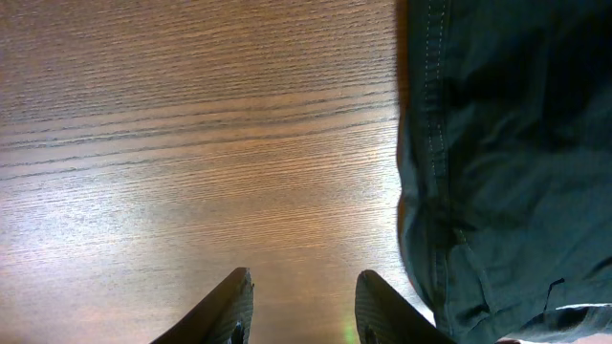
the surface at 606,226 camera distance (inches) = 8.6
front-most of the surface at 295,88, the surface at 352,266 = surface at 295,88
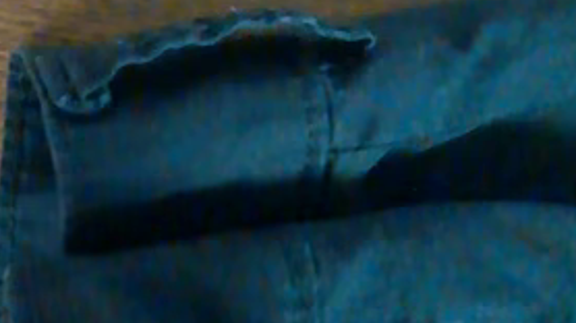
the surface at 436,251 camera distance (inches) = 4.5
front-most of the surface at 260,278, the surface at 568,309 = surface at 260,278
